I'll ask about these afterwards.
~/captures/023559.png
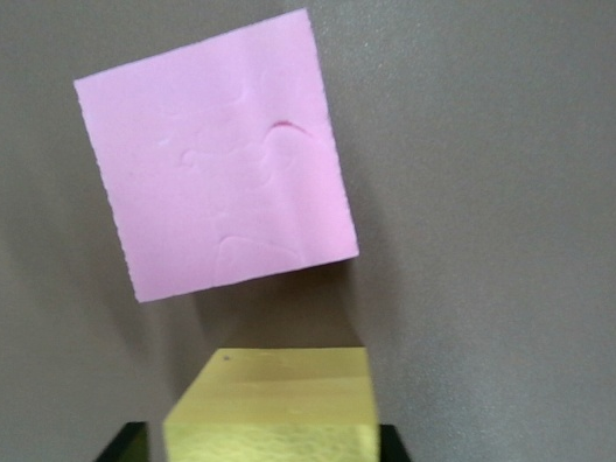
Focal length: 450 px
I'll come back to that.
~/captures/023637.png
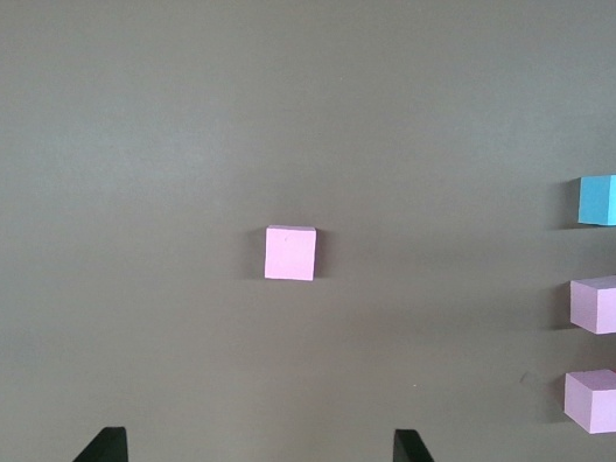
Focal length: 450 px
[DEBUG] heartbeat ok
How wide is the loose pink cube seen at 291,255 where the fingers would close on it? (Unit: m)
About 0.062 meters.
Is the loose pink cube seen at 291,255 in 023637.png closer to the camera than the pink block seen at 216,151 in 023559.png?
No.
